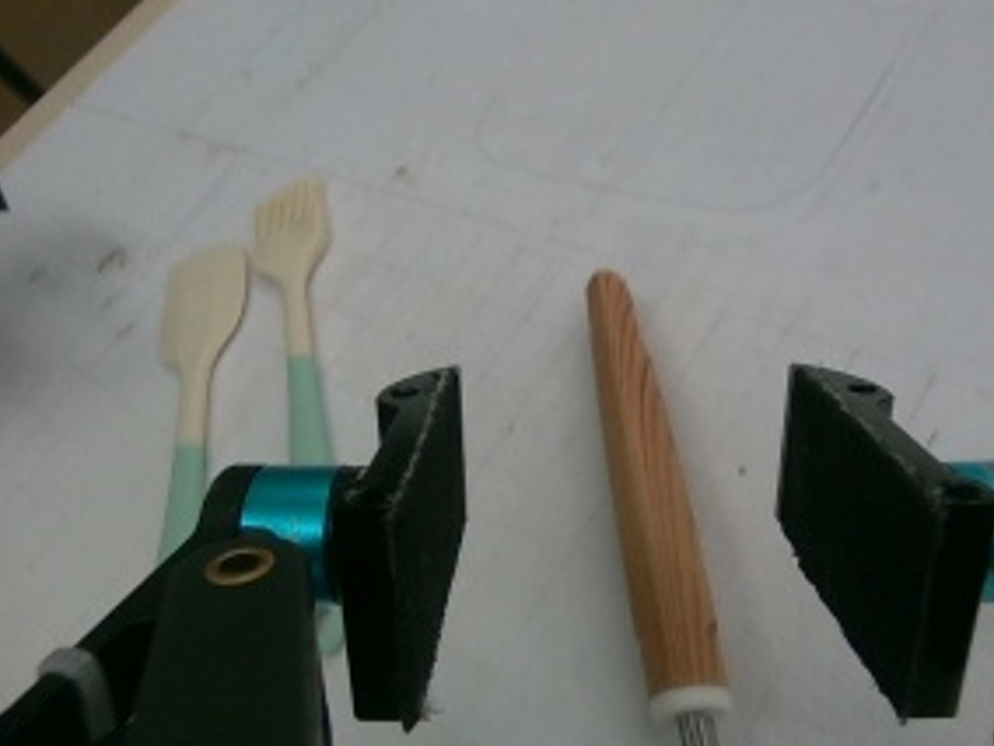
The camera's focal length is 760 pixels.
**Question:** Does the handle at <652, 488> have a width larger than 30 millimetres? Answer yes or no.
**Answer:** No

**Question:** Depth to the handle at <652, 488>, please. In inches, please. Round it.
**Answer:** Roughly 7 inches from the viewpoint.

